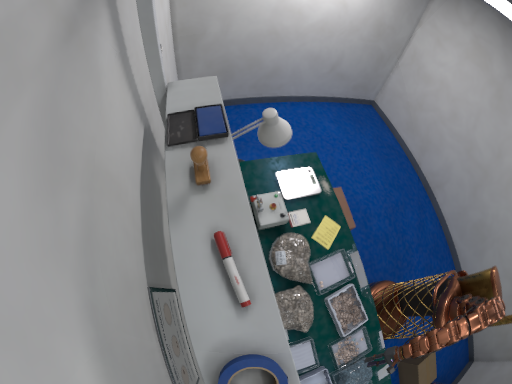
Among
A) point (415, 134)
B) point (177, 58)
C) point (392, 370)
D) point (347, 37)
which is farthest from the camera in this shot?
point (415, 134)

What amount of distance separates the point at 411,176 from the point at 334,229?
7.277 ft

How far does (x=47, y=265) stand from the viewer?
117 millimetres

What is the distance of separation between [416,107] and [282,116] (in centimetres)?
193.9

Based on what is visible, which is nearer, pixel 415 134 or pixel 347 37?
pixel 347 37

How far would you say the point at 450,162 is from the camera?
5.747ft

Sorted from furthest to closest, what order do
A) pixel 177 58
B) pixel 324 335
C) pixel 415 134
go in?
pixel 415 134 → pixel 177 58 → pixel 324 335

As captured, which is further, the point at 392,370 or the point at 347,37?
the point at 347,37

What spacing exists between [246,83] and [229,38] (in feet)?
2.047

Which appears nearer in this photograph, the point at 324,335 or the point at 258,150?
the point at 324,335

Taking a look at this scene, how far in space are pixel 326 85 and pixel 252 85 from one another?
1033mm

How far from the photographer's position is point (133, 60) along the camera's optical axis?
1.453 feet

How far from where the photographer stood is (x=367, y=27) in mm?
1616

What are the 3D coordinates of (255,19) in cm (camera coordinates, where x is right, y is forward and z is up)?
(-0.5, 146.3, 161.9)

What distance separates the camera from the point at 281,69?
207.8 cm

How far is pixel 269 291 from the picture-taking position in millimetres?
323

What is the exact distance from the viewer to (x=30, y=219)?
106 millimetres

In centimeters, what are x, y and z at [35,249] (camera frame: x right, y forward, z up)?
(-20.3, 10.5, -5.3)

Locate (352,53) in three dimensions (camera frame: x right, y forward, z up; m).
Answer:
(1.203, 1.970, 1.726)

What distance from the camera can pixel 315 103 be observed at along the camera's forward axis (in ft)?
8.659

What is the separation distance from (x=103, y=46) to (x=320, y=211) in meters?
1.068

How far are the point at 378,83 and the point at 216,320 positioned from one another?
3499mm

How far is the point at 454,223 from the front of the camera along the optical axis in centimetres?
177.1
